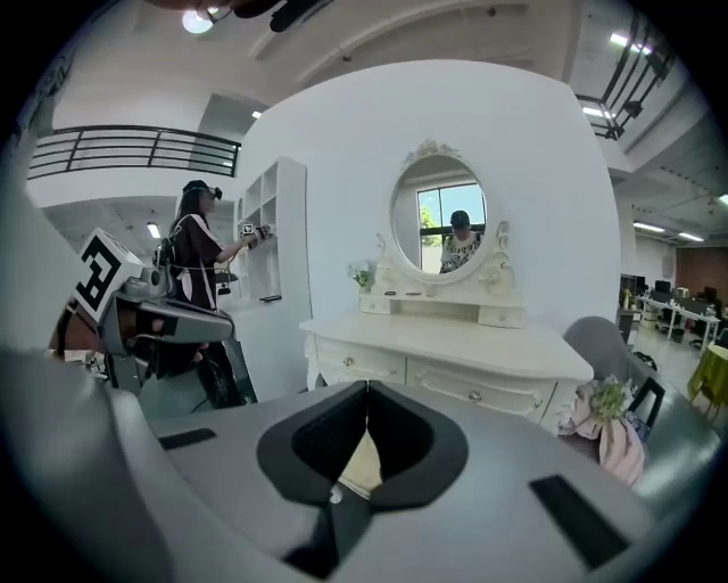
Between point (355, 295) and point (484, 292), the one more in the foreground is point (484, 292).
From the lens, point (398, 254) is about 844 millimeters away.
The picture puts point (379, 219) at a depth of 890 millimeters.
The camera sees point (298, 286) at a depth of 1268 millimeters.
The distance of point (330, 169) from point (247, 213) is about 980 millimeters.
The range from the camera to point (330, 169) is 1048 millimeters.
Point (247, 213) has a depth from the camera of 1403 millimeters.
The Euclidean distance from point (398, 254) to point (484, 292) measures 433 millimeters.
